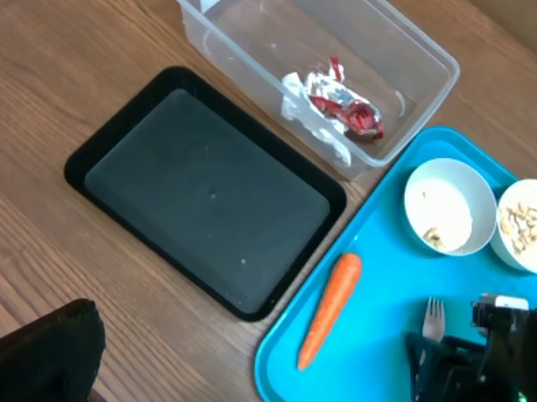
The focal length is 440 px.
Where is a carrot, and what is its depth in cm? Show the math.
Position in the image: (346, 269)
Edge pixels: (309, 363), (353, 254)
Size in the image = sqrt((353 - 309)**2 + (363 - 254)**2) = 118 px
True size ~ 12.6 cm
Distance = focal length * true size / size in the image = 440 * 12.6 / 118 = 47.0 cm
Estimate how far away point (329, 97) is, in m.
0.543
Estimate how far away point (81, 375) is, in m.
0.087
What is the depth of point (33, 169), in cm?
49.5
